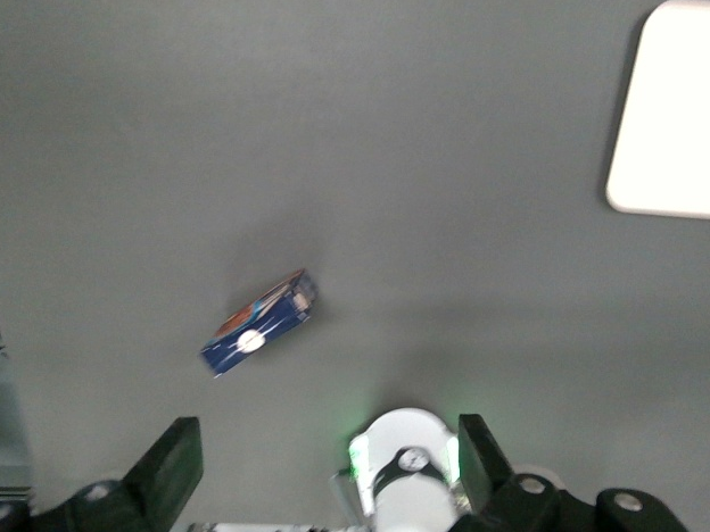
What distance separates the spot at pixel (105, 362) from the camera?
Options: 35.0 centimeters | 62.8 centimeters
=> 62.8 centimeters
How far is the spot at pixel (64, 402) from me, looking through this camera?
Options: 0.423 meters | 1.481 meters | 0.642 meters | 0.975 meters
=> 0.642 meters
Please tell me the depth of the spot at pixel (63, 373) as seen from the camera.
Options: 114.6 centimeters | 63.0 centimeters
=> 63.0 centimeters
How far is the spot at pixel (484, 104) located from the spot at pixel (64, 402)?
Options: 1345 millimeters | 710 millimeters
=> 710 millimeters
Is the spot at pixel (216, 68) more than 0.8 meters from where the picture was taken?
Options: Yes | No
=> No
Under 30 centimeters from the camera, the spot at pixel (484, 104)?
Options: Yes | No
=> No
